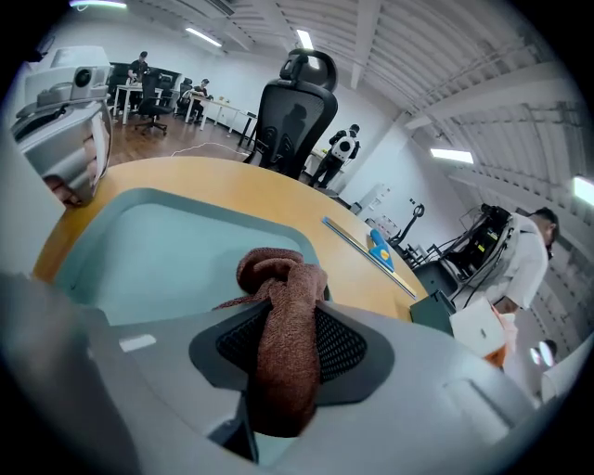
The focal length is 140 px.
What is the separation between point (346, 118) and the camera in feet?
9.33

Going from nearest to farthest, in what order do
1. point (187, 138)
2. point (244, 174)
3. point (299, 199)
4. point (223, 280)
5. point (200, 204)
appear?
point (223, 280), point (200, 204), point (244, 174), point (299, 199), point (187, 138)

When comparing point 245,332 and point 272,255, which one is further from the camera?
point 272,255

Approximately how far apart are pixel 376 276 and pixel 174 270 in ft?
1.08

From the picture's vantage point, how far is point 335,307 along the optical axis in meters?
0.09

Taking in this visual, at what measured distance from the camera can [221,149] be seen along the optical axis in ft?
7.66

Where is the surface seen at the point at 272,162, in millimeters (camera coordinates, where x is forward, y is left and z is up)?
(699, 119, 376)

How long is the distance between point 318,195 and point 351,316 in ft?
1.35

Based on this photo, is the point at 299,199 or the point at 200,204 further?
the point at 299,199

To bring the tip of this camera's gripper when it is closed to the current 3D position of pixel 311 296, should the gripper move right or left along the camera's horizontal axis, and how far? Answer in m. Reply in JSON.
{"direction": "right", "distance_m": 0.019}

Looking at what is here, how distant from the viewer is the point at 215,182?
0.685 ft

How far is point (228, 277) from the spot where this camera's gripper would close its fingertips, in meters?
0.06

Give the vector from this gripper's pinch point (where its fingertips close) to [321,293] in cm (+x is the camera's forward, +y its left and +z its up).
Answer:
(0.5, -2.9, 0.2)

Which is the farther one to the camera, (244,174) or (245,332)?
(244,174)

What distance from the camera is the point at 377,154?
298.8 centimetres

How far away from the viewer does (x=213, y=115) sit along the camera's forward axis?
10.311 feet

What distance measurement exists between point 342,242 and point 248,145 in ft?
13.27

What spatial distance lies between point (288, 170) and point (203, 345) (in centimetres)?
71.5

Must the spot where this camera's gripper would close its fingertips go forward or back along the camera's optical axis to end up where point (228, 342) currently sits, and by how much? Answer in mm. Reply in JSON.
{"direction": "back", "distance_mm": 51}

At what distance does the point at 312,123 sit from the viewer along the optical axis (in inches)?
18.32

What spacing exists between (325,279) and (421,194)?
4695 millimetres

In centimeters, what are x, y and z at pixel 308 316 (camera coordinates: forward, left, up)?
(8.7, -0.9, -5.7)

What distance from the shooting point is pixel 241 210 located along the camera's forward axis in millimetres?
196

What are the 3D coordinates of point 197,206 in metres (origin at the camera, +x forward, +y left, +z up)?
(0.142, 0.112, 0.031)

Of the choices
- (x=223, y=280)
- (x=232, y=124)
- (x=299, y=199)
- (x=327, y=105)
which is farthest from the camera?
(x=232, y=124)

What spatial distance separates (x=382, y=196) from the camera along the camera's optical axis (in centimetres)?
339.6

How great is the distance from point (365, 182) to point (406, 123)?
1.92m
